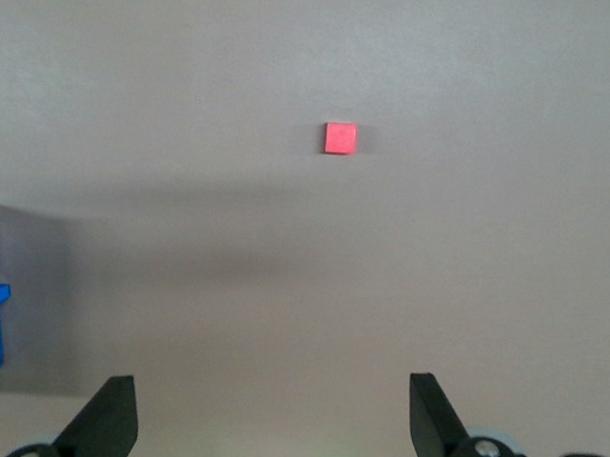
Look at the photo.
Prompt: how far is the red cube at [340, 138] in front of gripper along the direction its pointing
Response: In the gripper's forward direction, the gap from the tips to the red cube at [340, 138] measures 40.8 centimetres.

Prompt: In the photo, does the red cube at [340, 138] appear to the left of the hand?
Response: No

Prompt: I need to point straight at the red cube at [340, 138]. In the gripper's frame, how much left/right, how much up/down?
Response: To center the red cube at [340, 138] on the tool axis, the gripper moves 5.8 centimetres to the right and 10.3 centimetres up.

